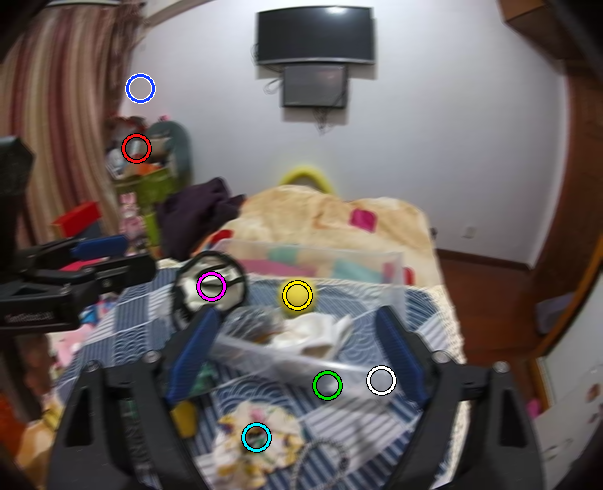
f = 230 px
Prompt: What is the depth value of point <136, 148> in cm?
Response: 135.5 cm.

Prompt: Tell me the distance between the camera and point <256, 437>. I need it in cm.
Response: 16.3 cm.

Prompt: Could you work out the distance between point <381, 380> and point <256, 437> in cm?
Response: 12.7 cm.

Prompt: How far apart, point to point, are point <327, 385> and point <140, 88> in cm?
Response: 238.0 cm.

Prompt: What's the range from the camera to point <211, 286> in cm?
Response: 25.5 cm.

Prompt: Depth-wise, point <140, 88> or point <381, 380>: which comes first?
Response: Point <381, 380>.

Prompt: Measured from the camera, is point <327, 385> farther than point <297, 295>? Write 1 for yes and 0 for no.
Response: 0

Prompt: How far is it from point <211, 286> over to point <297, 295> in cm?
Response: 10.2 cm.

